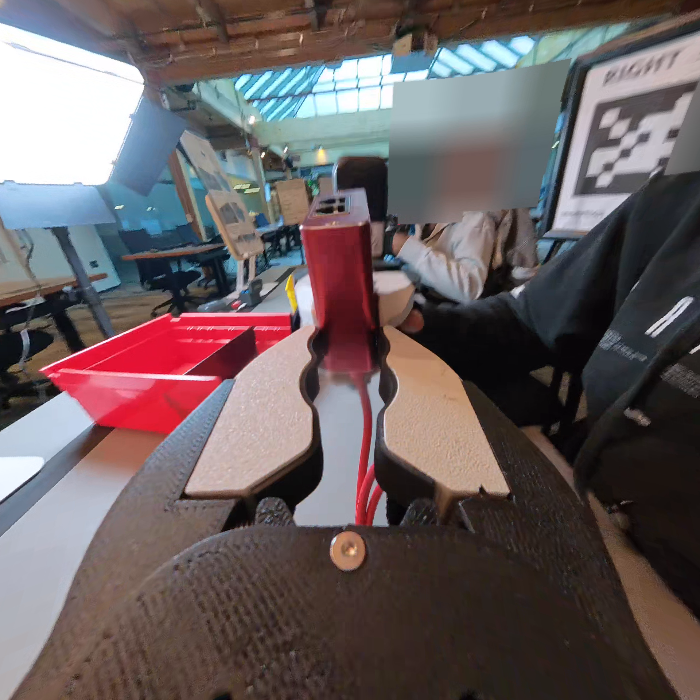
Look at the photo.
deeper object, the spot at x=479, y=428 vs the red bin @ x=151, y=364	The red bin @ x=151, y=364
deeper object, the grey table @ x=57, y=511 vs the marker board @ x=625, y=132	The marker board
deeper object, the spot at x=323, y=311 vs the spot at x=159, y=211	The spot at x=159, y=211
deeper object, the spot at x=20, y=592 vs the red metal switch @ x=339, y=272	The spot at x=20, y=592
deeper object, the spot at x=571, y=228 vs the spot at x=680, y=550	The spot at x=571, y=228
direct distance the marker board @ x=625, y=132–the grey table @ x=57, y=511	96.0 cm
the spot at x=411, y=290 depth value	17.9 cm
